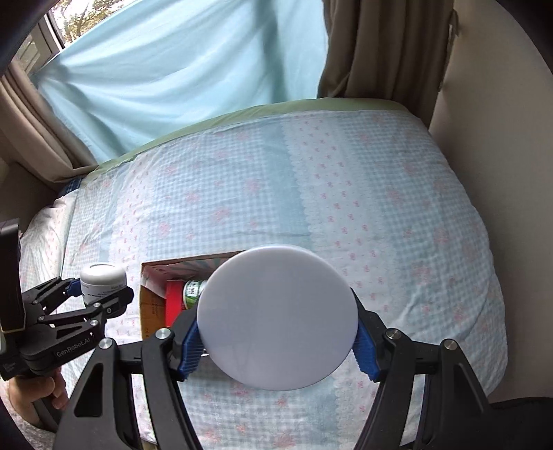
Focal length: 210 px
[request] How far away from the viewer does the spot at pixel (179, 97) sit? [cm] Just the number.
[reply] 72.4
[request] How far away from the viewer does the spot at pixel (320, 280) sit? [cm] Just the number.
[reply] 7.8
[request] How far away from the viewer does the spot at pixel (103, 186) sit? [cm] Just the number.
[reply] 63.6
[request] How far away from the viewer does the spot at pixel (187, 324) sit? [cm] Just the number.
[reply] 8.0
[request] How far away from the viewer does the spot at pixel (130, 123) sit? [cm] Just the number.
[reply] 76.0
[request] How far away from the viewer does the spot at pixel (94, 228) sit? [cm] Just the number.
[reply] 56.7
